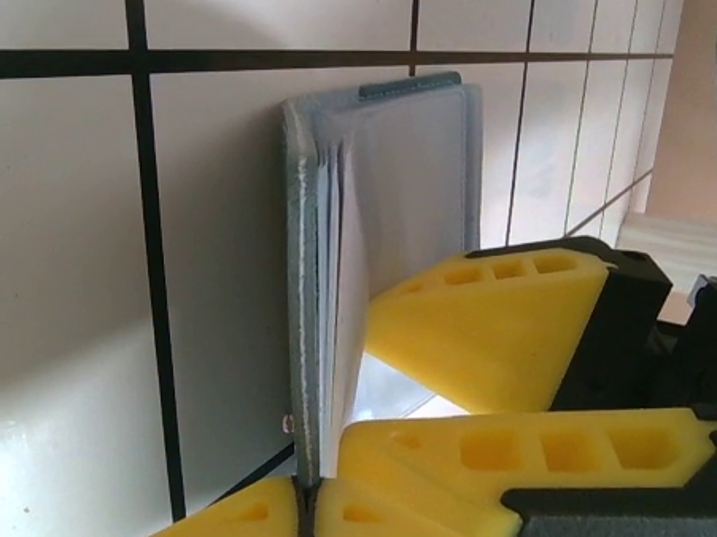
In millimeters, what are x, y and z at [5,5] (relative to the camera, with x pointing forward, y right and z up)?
(84, -49, 37)

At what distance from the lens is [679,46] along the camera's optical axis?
615 mm

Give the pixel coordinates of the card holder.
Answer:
[304,282]

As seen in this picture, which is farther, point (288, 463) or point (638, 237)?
point (638, 237)

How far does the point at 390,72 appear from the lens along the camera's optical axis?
17.6 centimetres

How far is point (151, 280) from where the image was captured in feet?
0.381

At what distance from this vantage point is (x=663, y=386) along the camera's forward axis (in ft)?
0.552

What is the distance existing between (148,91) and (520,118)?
200 millimetres

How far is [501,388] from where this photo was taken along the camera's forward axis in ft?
0.582

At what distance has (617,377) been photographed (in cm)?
17.5

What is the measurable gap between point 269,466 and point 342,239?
0.063 metres

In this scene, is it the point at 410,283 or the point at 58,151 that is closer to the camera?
the point at 58,151

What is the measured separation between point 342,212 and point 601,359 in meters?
0.081

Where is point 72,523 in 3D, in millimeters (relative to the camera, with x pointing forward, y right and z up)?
(110, -53, -47)

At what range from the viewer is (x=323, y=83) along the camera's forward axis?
0.151m

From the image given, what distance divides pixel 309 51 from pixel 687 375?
11.8cm

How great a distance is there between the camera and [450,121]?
8.15 inches

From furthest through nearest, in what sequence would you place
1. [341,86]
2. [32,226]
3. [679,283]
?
[679,283]
[341,86]
[32,226]
